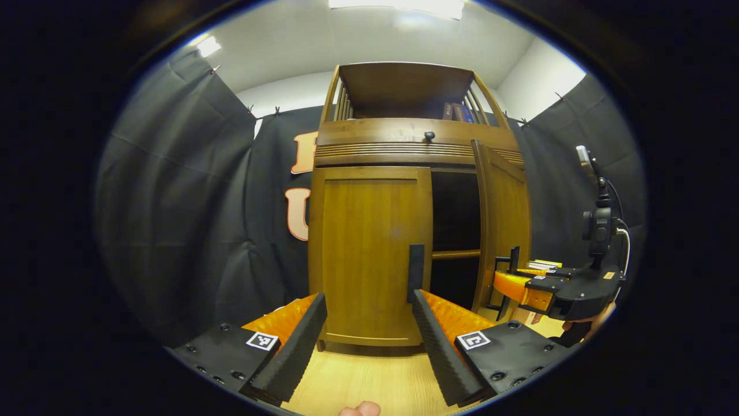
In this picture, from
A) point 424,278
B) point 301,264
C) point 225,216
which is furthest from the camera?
point 301,264

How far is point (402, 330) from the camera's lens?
0.354 m

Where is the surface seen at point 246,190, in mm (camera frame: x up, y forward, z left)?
(134, 903, 706)

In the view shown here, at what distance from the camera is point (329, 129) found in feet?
1.417

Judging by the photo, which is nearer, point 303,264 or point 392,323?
point 392,323

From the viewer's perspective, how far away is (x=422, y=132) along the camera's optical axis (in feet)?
1.294

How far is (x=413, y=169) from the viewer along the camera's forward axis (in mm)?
382

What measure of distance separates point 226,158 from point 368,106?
0.859 meters

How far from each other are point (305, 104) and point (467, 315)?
1.513 meters

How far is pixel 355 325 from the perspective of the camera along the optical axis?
0.366 m

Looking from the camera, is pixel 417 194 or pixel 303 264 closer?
pixel 417 194

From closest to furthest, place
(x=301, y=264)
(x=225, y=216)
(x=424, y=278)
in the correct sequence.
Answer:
1. (x=424, y=278)
2. (x=225, y=216)
3. (x=301, y=264)

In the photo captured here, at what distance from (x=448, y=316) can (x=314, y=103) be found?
1.472 meters

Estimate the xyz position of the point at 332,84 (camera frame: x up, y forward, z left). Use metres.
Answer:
(0.526, 0.513, 0.131)

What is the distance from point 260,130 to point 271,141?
15.8cm

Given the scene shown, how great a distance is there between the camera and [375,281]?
37.1 centimetres

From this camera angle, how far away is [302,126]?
1.046m

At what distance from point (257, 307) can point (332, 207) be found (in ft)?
3.043

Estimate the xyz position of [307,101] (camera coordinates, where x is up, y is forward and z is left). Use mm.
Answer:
(947, 1116, 462)

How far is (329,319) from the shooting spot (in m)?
0.372

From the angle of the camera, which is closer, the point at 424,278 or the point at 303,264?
the point at 424,278

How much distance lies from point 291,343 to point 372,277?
1.051ft

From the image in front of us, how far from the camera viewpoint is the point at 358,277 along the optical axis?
1.229 feet
